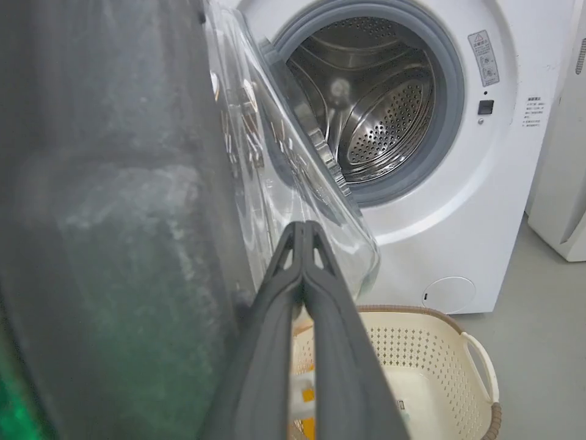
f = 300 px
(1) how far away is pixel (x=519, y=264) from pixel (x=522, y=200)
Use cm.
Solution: 40.9 cm
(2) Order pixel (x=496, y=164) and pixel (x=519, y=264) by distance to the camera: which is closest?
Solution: pixel (x=496, y=164)
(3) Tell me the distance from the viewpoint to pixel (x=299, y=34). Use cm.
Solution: 42.2 cm
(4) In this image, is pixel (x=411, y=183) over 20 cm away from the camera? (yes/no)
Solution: yes
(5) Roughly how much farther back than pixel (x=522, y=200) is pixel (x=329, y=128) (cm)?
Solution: 33.7 cm
